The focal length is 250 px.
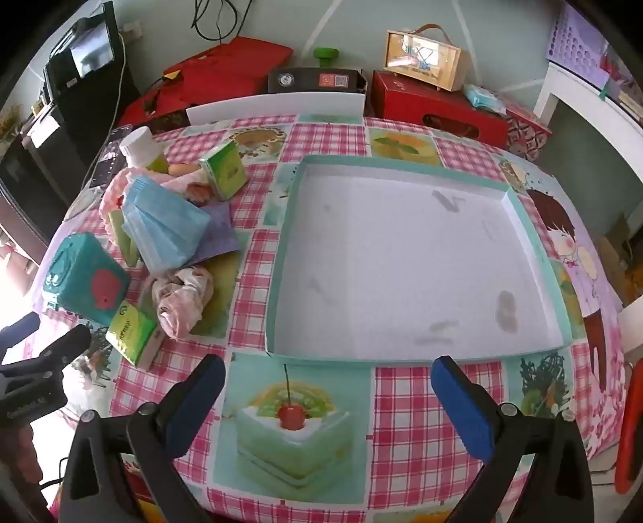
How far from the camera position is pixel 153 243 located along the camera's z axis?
0.179m

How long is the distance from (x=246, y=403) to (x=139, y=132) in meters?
0.352

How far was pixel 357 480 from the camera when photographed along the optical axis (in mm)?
133

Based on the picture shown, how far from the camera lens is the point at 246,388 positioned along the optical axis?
6.70 inches

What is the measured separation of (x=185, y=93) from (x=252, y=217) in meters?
0.443

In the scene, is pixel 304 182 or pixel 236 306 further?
pixel 304 182

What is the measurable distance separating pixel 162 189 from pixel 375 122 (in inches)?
14.00

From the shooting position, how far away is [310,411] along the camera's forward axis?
16.1cm

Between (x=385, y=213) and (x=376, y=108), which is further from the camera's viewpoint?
(x=376, y=108)

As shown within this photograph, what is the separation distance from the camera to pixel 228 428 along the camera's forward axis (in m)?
0.153

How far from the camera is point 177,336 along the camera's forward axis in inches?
5.79

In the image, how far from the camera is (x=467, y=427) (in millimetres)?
67

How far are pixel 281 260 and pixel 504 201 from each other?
1.009 ft

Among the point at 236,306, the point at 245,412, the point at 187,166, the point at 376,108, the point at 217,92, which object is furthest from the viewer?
the point at 376,108

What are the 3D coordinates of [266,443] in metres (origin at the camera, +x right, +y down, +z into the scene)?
(-0.043, 0.115, 0.148)

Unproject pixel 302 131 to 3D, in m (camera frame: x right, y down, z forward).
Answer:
(-0.038, -0.243, 0.340)

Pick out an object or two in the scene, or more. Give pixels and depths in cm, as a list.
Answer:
- tray [289,258]: 22.2 cm

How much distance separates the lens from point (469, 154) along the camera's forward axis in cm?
32.7
